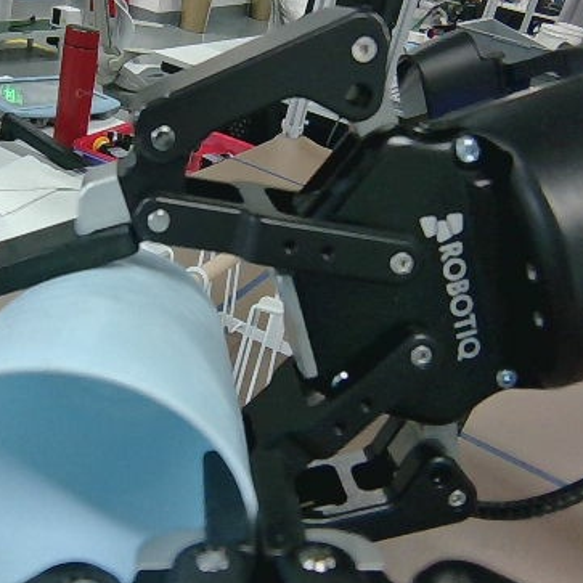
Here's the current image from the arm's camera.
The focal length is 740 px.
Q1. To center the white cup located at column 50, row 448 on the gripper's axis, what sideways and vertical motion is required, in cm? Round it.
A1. 5 cm left and 0 cm up

